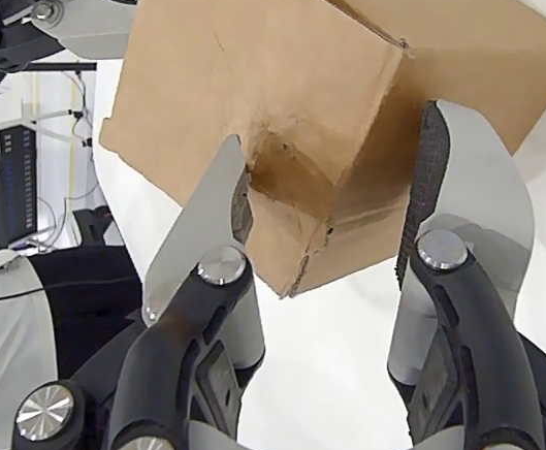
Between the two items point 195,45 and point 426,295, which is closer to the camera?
point 426,295

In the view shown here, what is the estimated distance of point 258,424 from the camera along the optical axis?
38.2 centimetres

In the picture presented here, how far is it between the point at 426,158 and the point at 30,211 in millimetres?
3461

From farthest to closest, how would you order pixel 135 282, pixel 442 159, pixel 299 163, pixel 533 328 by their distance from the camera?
pixel 135 282 → pixel 533 328 → pixel 299 163 → pixel 442 159

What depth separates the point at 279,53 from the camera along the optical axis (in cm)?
10.9

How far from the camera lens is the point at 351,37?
9.4 cm

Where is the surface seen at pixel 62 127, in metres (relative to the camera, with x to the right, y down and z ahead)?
(-1.374, -0.632, 3.346)

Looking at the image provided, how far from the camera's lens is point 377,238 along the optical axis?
0.14m

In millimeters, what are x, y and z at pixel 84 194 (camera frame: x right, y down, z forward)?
(-1229, -207, 3399)

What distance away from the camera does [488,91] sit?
0.374 feet

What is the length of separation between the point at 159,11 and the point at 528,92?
0.10 m

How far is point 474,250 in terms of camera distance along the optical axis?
87mm

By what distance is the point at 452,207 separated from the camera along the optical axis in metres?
0.09

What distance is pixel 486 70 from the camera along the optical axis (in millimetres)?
106

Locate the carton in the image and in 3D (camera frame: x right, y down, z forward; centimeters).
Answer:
(333, 51), at (1.1, -3.5, 9.8)

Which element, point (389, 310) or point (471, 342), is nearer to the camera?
point (471, 342)

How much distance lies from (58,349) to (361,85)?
3.133ft

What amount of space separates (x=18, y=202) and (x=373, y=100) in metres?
3.39
